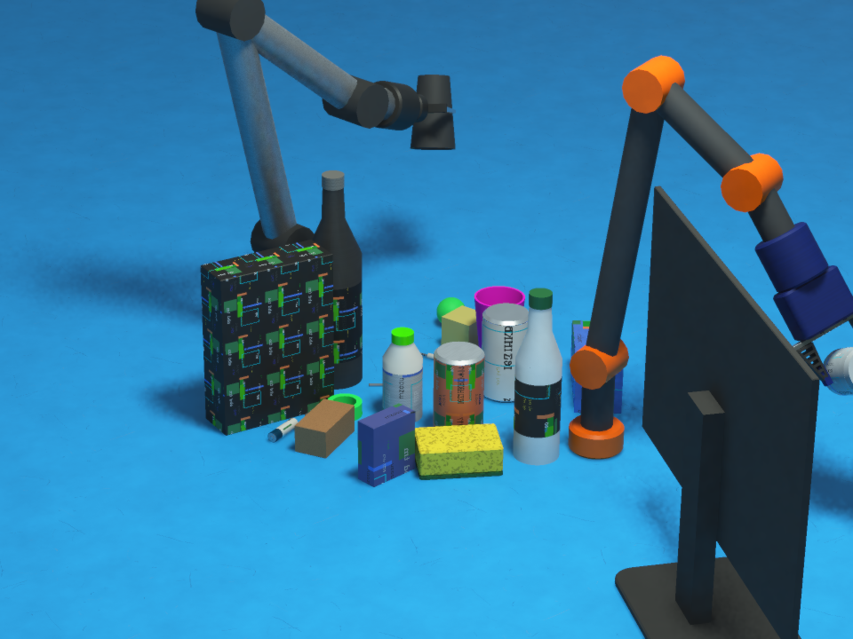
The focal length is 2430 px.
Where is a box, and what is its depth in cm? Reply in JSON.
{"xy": [386, 445], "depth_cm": 306.6}
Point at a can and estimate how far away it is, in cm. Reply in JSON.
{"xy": [458, 384], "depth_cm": 314.0}
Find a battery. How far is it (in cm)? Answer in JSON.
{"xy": [283, 429], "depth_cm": 319.0}
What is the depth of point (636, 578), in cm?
286.4
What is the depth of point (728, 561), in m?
2.900
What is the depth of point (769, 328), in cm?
250.4
